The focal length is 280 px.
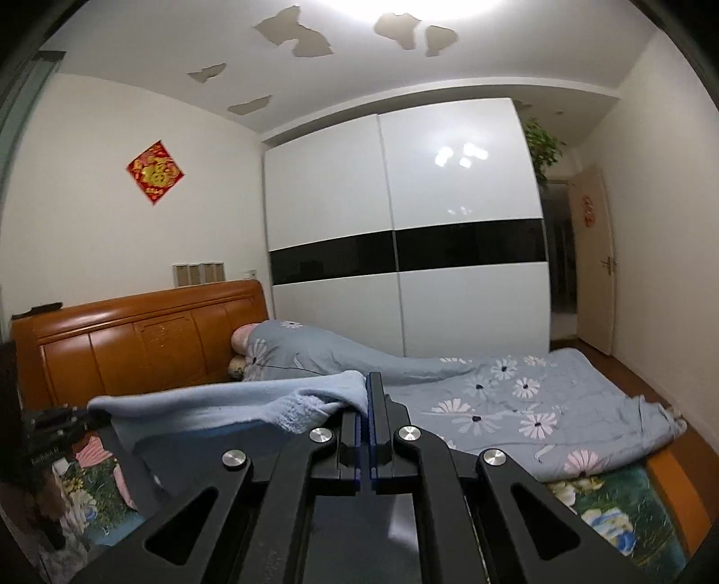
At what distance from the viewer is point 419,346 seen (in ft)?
6.051

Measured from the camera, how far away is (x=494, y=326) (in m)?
1.643

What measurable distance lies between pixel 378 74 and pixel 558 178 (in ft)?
7.748

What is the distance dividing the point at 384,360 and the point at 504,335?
0.888 meters

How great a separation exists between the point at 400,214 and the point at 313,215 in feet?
2.160

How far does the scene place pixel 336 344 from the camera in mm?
1361

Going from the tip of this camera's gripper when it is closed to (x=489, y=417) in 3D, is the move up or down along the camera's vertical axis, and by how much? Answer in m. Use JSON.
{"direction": "down", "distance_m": 0.334}

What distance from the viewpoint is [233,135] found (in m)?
1.764

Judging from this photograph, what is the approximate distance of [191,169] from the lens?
1.451m

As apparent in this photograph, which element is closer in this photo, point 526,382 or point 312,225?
point 526,382

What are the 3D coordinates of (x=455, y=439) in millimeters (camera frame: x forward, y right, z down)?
(741, 296, 400)

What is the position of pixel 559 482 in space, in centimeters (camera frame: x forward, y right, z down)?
(47.4, 53.0, 45.9)

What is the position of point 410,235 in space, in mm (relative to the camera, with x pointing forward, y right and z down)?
(1765, 341, -480)

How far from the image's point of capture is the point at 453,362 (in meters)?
1.311

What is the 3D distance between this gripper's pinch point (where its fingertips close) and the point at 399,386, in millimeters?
1198

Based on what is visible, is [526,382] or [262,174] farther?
[262,174]

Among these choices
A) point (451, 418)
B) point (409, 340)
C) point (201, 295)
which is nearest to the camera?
point (451, 418)

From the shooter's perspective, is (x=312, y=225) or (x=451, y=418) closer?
(x=451, y=418)

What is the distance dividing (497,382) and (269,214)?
80.34 inches

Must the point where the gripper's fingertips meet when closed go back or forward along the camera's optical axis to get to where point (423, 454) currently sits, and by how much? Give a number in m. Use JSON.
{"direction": "back", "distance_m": 0.060}

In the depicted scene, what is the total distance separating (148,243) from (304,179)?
125.7cm

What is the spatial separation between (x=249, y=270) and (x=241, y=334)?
2.211ft

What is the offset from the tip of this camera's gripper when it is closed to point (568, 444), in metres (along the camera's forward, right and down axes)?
(0.411, 0.589, 0.345)

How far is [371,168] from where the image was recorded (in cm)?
177.1

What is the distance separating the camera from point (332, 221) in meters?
1.943

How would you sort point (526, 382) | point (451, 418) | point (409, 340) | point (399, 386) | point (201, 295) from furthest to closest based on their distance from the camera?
point (409, 340)
point (201, 295)
point (399, 386)
point (526, 382)
point (451, 418)

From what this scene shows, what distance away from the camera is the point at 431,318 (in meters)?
1.793
